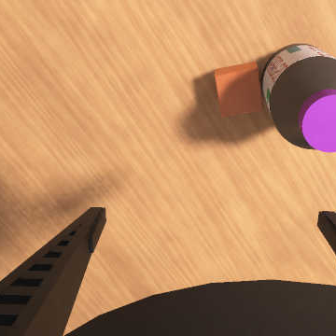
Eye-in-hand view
From the camera, how far is point <212, 192>? Answer in a sentence.
Point <212, 192> sits about 14.1 inches away.
Say the depth of the bottle at pixel <314, 98>. Answer in a sentence.
I'd say 8.0 inches.
How far into the scene is the cube at pixel <238, 88>, counting from the camera? Tell me briefly.
Approximately 11.5 inches.
